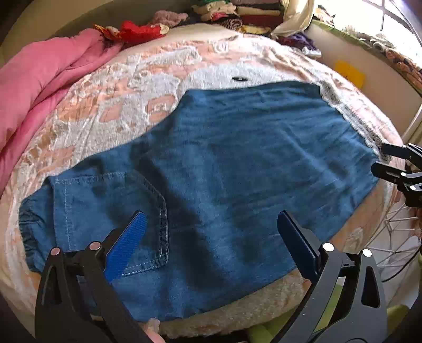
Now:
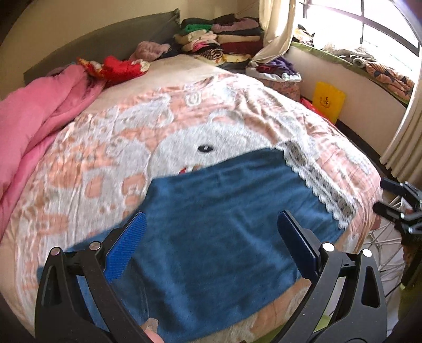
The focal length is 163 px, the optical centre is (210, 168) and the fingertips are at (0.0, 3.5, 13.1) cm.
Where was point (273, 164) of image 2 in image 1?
[311, 95]
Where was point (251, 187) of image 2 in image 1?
[295, 107]
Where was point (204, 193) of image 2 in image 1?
[246, 105]
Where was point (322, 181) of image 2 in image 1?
[357, 119]
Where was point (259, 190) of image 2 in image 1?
[302, 112]
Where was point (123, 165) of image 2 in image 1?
[148, 91]
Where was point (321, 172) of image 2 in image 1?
[355, 113]
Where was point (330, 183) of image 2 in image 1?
[365, 122]
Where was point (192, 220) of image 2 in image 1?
[236, 127]
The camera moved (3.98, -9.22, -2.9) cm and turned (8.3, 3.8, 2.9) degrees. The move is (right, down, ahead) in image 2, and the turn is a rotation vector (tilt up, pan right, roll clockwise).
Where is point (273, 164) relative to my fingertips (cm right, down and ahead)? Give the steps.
Match in image 1: (311, 95)
Lens distortion: too large to triangulate
Depth ~ 27.5 cm
Right of the camera ~ 11.2 cm
Down from the camera ~ -0.8 cm
From the fingertips = (right, down, depth) - fingertips = (11.2, -0.8, 27.5) - (0.0, 3.5, 13.1) = (11.2, -4.3, 14.4) cm
Between the fingers? no
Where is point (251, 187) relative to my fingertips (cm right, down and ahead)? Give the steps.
Match in image 1: (295, 107)
Lens distortion: too large to triangulate
Depth ~ 24.9 cm
Right of the camera = (x - centre x) * depth / focal length = (251 - 210) * 24.9 / 163 = 6.3 cm
Down from the camera = (y - centre y) * depth / focal length = (187 - 168) * 24.9 / 163 = 2.9 cm
From the fingertips = (right, down, depth) - fingertips = (6.3, 2.9, 24.9) - (0.0, 3.5, 13.1) = (6.3, -0.6, 11.8) cm
Between the fingers? no
